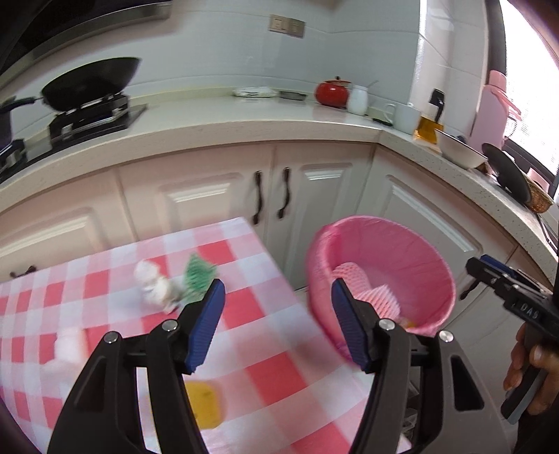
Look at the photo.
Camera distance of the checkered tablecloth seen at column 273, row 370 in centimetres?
21.5
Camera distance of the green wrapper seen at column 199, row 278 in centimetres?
23.7
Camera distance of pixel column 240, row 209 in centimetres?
44.4
